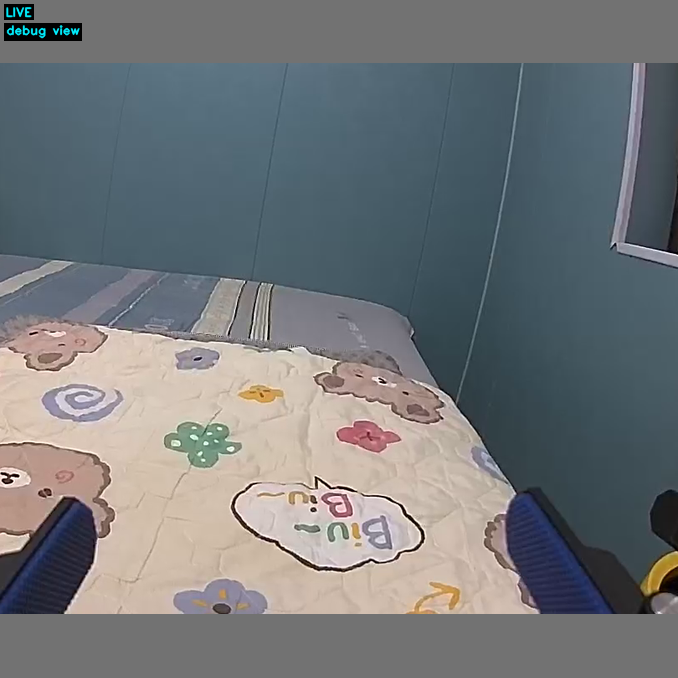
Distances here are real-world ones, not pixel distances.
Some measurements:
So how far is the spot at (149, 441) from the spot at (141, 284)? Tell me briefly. Estimated: 3.6 feet.
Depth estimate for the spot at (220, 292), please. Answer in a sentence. I'd estimate 5.4 feet.
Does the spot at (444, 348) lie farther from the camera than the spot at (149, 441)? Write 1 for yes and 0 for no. 1
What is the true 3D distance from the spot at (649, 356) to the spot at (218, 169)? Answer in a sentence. My estimate is 5.0 feet.
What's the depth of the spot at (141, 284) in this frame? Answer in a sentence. The camera is 5.2 feet from the spot at (141, 284).
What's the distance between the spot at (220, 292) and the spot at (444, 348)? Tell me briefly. Around 2.9 feet, point to point.
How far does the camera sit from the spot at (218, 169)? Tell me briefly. 5.8 feet from the camera.
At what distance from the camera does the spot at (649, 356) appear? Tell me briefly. Maybe 2.9 feet.
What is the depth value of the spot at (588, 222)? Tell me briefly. 3.9 feet, roughly.
